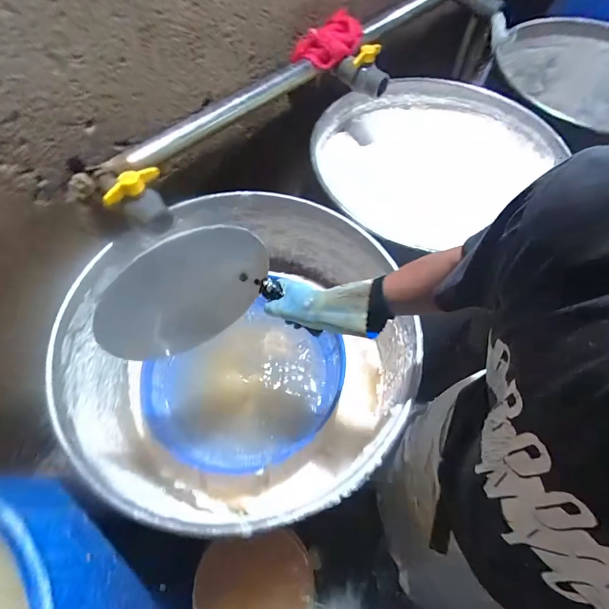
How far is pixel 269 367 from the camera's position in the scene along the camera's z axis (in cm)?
105.3

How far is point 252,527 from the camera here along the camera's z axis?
0.590m

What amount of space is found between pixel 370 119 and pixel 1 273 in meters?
1.263

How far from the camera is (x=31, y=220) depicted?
80.1 centimetres

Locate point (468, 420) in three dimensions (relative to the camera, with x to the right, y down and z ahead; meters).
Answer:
(0.199, 0.140, 0.425)

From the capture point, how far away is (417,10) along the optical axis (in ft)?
4.329

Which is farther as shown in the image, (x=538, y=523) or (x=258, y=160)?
(x=258, y=160)

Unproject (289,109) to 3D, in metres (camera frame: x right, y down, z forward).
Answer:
(-0.051, -0.664, 1.193)

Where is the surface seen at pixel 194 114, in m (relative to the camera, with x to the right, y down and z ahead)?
(-0.290, -0.503, 0.928)

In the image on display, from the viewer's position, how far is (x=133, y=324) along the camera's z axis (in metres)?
0.651

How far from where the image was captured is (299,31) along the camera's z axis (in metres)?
1.032

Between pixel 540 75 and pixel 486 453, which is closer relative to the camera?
pixel 486 453

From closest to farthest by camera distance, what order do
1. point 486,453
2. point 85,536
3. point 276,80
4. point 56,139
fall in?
point 486,453 → point 85,536 → point 56,139 → point 276,80

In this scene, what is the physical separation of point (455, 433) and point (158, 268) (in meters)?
0.536

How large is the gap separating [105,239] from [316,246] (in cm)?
59.0

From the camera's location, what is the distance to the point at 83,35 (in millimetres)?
668

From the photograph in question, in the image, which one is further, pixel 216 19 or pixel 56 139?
pixel 216 19

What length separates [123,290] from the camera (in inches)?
24.21

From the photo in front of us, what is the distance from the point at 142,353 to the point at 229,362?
0.396 meters

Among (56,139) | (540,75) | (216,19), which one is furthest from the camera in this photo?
(540,75)

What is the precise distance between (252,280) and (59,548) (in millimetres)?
553

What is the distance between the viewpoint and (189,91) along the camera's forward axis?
89.3 centimetres

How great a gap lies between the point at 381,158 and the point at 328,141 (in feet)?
0.990
